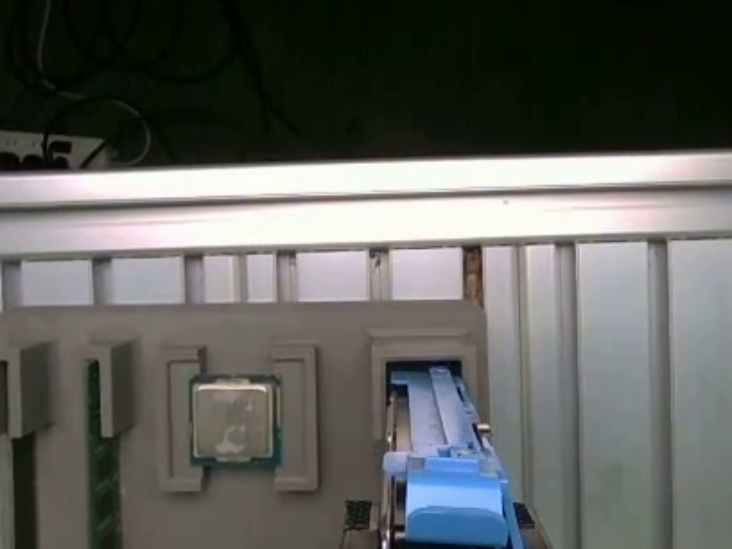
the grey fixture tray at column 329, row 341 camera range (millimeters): 298
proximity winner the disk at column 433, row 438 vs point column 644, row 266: disk at column 433, row 438
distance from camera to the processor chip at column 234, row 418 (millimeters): 290
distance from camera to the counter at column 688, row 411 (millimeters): 303
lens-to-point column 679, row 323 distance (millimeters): 301
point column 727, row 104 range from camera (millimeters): 1113
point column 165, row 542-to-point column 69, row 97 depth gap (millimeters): 865
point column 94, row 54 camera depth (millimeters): 1164
